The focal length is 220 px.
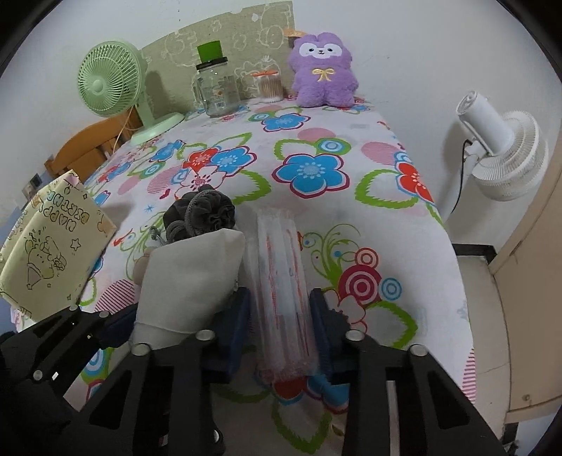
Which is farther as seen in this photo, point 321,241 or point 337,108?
point 337,108

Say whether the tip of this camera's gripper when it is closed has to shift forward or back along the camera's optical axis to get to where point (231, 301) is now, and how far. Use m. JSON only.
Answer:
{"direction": "back", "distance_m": 0.027}

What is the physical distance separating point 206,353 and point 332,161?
22.3cm

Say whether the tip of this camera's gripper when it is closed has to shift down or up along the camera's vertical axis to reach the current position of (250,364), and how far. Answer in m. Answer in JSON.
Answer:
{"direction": "down", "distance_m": 0.035}

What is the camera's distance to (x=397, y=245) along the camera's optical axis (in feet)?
0.481

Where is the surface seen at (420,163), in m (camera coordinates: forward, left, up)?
(0.557, -0.453, 0.249)

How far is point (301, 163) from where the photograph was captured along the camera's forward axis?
23.2cm

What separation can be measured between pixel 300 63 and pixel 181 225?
422 mm

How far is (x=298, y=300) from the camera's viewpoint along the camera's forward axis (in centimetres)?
10.8

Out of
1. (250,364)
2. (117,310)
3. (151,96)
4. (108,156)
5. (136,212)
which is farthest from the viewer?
(108,156)

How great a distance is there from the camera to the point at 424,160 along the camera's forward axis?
54.5cm

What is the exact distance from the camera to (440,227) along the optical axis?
0.492 ft

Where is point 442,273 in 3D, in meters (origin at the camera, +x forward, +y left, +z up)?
(0.125, -0.119, -0.024)

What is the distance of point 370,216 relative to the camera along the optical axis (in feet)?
0.551

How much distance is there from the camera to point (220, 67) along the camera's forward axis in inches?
13.44

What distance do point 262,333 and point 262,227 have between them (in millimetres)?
62

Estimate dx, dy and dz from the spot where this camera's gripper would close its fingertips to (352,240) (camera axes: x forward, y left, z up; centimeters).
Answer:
(2.7, -5.4, 3.7)

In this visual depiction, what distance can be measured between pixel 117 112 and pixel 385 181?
59.2 cm

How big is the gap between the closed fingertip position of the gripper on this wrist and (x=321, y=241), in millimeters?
55

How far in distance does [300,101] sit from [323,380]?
0.453 m

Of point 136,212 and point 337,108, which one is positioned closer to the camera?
point 136,212

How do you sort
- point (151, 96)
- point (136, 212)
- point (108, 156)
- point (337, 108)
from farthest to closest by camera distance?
point (108, 156) → point (151, 96) → point (337, 108) → point (136, 212)

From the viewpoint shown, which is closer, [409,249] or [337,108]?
[409,249]

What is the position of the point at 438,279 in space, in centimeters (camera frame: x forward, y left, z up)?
(12.3, -11.4, -2.8)

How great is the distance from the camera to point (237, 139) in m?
0.310

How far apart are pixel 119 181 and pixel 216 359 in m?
0.395

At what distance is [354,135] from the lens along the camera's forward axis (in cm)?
27.0
